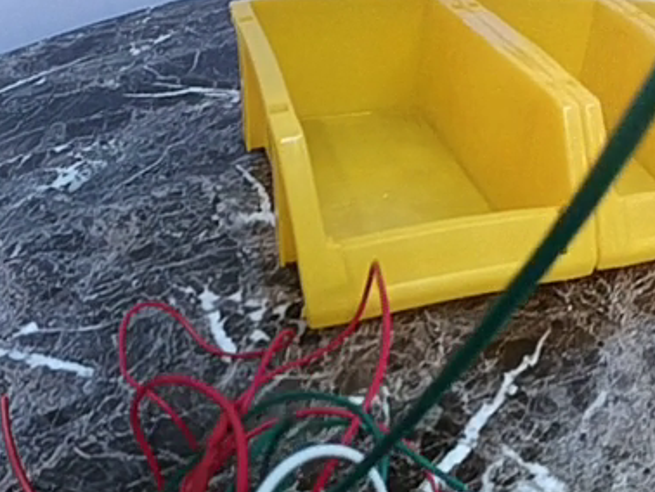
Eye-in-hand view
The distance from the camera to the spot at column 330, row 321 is 20.5 cm.
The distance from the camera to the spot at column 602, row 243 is 22.3 cm.
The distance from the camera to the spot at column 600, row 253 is 22.4 cm.
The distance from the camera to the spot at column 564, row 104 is 21.8 cm.
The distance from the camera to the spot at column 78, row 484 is 17.8 cm.
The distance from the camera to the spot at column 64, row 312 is 23.6 cm.
